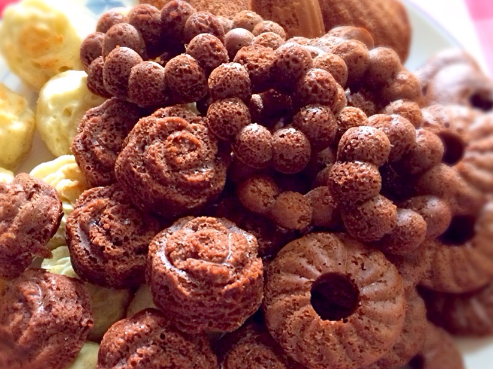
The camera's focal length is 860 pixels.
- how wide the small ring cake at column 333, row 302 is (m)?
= 0.047
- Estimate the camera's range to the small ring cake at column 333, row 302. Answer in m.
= 0.283
